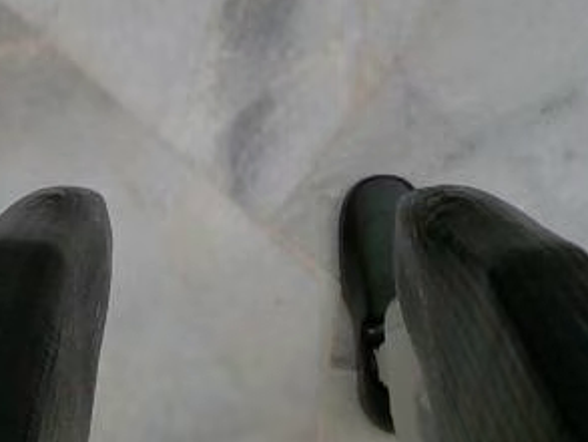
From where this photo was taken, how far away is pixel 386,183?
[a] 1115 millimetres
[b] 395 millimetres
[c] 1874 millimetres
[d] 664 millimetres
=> [d]
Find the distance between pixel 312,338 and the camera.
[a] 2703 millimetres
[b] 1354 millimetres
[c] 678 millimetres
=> [c]
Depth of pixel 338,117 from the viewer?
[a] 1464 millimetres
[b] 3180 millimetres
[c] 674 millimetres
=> [c]
